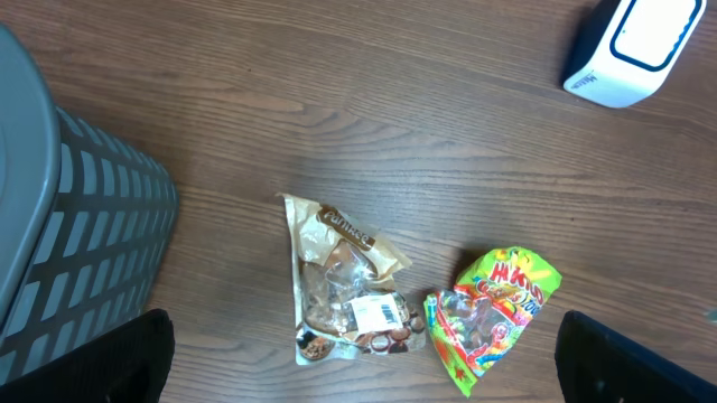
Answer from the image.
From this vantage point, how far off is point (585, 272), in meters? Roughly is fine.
0.46m.
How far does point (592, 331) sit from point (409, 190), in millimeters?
362mm.
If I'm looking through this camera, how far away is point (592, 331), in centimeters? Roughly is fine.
8cm.
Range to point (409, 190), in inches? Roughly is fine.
17in.
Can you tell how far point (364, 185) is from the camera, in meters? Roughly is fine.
0.43m.
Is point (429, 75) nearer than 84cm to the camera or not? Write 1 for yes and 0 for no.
1
